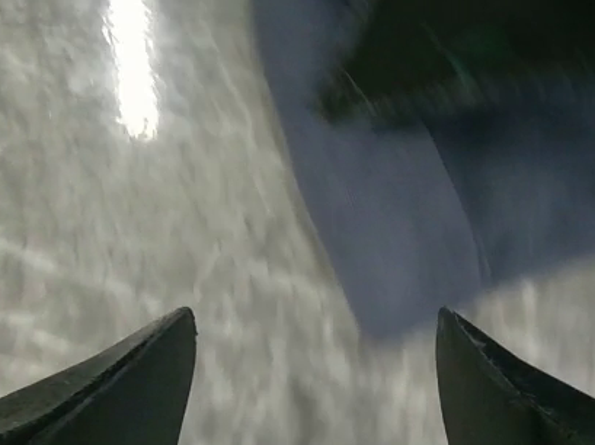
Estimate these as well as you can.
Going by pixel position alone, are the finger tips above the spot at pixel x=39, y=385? Yes
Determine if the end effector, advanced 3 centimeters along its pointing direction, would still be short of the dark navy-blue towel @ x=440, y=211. Yes
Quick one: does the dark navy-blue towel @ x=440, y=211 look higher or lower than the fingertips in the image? Higher
